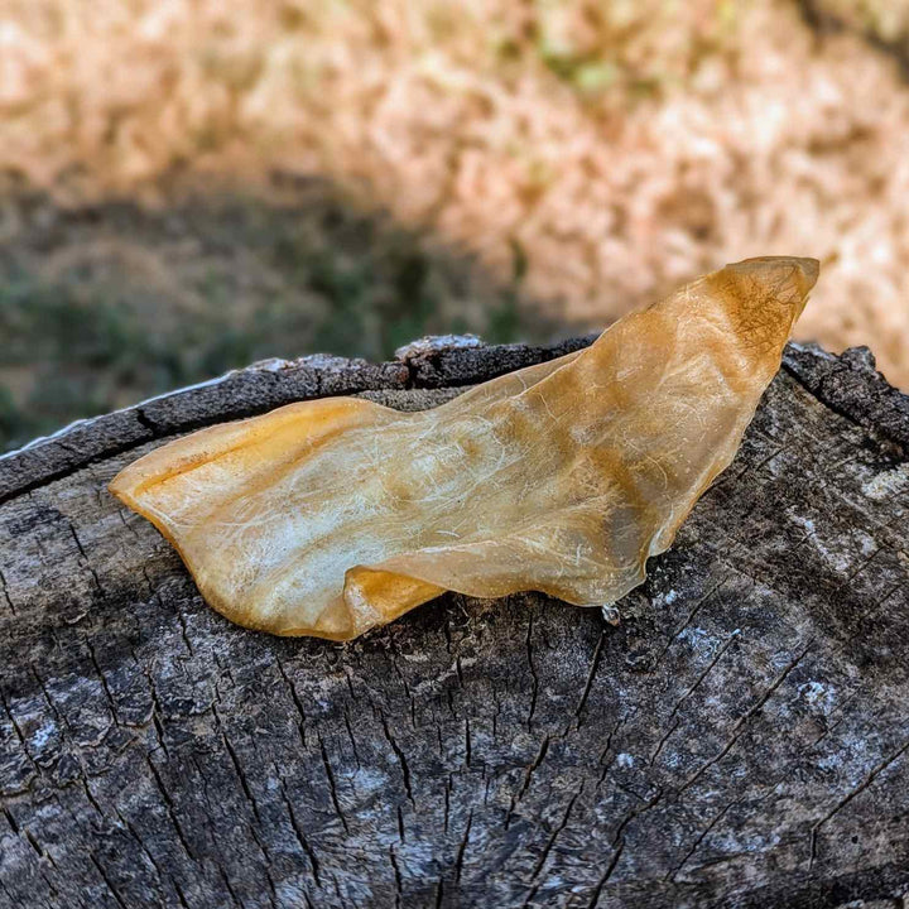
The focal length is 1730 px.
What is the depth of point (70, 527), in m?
0.36
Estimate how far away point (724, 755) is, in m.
0.33
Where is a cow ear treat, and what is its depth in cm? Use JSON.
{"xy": [479, 469], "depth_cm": 37.9}
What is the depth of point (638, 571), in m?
0.35
